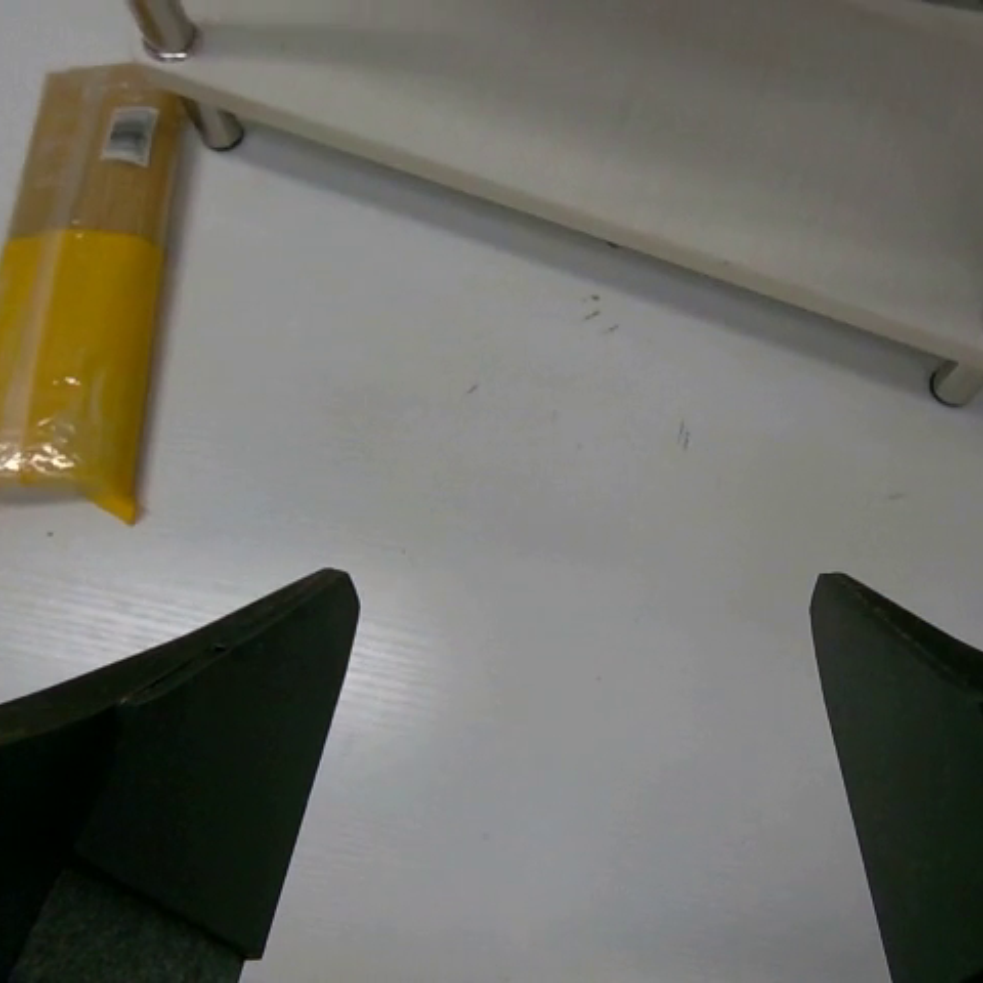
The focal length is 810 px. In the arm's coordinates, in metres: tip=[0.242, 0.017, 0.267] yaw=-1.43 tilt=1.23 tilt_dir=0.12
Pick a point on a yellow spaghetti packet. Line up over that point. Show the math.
Yellow spaghetti packet: pixel (54, 400)
Spot straight below the gripper: (573, 709)
Gap right in the image ≈ -0.261 m
Gap up in the image ≈ 0.143 m
Image right, in the arm's axes = (cos(yaw), sin(yaw)) = (cos(-1.43), sin(-1.43)) = (0.140, -0.990)
Image up, in the arm's axes = (-sin(yaw), cos(yaw)) = (0.990, 0.140)
Move = gap right × image right + gap up × image up = -0.261 × (0.140, -0.990) + 0.143 × (0.990, 0.140) = (0.105, 0.278) m
New position = tip + move = (0.242, 0.017) + (0.105, 0.278) = (0.347, 0.295) m
Length of the move = √(0.105² + 0.278²) = 0.297 m
Lined up already (within 0.02 m)? 0.297 ≥ 0.02, so no
